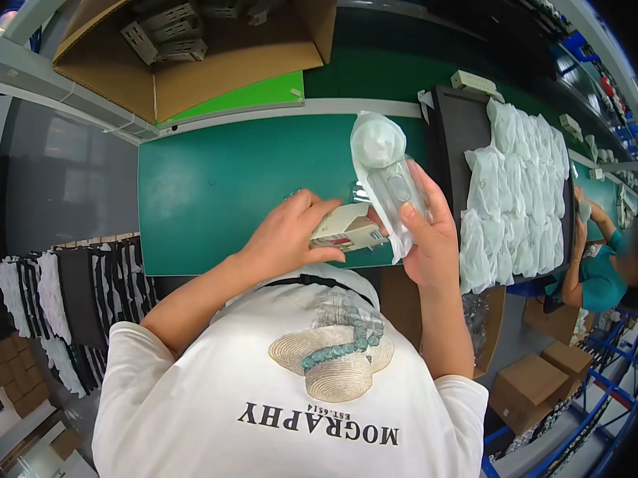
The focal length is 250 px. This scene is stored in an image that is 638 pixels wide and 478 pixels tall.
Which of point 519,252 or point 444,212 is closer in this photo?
point 444,212

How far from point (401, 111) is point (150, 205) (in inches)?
25.06

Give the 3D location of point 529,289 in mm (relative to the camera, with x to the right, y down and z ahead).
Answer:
(1149, 262, 935)

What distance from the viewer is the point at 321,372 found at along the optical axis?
181mm

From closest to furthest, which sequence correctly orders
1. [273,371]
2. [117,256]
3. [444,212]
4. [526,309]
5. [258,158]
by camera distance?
[273,371] < [444,212] < [258,158] < [117,256] < [526,309]

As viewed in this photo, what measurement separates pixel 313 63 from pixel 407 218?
1.480ft

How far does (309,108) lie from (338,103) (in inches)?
2.56

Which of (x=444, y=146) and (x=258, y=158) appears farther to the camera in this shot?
(x=258, y=158)

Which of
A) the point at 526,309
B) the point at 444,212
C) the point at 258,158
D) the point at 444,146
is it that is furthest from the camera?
the point at 526,309

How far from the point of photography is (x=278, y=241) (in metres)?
0.269

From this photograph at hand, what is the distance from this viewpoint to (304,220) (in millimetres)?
278

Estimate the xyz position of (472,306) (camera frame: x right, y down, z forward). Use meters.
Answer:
(0.672, 0.287, 0.885)

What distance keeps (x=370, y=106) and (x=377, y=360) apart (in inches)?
20.04

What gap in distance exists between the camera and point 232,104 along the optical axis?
17.85 inches

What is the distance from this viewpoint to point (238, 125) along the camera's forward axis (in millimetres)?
493

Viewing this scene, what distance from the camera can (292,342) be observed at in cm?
19.8

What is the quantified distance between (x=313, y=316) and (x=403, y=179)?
6.24 inches

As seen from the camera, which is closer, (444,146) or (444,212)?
(444,212)

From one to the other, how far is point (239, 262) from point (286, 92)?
0.391 meters

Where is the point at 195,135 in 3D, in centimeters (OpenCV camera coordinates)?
(-28.5, -24.7, 48.8)

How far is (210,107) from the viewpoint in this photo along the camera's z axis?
17.75 inches

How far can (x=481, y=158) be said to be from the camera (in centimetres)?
37.4

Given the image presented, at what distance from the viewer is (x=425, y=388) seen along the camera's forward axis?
189 mm
